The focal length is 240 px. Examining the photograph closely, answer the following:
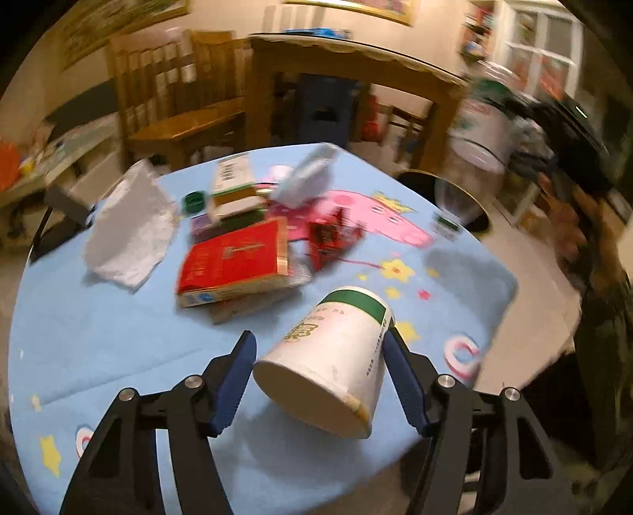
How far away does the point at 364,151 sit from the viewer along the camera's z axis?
1803 mm

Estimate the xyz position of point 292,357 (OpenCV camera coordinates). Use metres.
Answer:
(-0.010, 0.031, 0.086)

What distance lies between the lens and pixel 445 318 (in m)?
0.19

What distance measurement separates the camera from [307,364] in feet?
0.27

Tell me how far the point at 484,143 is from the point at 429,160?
0.90 m

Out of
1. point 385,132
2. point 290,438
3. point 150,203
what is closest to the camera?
point 290,438

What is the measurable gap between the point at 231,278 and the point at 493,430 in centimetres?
17.6

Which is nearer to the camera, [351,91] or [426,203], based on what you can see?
[426,203]

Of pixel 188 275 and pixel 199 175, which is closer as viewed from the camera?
pixel 188 275

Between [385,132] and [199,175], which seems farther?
[385,132]

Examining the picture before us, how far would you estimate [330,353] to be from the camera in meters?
0.09

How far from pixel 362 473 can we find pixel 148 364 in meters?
0.17

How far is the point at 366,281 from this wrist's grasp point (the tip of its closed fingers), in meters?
0.09

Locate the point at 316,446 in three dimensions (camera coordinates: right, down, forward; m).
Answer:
(-0.001, 0.106, 0.121)

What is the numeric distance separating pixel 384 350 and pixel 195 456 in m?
0.09

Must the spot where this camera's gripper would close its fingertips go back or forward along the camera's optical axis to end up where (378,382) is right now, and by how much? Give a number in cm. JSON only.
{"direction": "back", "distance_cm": 3.4}

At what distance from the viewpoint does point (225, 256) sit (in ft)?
0.60

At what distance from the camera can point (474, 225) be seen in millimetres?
480

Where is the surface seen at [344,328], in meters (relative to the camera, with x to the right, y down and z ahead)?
(0.011, 0.024, 0.103)

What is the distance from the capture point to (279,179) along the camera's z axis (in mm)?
322

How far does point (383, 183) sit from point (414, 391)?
0.36m

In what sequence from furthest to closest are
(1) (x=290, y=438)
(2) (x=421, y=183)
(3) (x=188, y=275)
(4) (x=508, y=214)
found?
(4) (x=508, y=214) → (2) (x=421, y=183) → (3) (x=188, y=275) → (1) (x=290, y=438)

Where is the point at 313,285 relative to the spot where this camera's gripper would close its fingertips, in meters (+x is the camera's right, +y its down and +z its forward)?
(-0.004, -0.025, 0.073)

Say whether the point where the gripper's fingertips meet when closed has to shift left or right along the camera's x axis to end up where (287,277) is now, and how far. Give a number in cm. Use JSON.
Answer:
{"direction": "left", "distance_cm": 2.2}

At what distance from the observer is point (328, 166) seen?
24.8cm

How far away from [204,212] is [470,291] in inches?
12.29

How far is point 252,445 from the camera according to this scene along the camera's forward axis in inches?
4.60
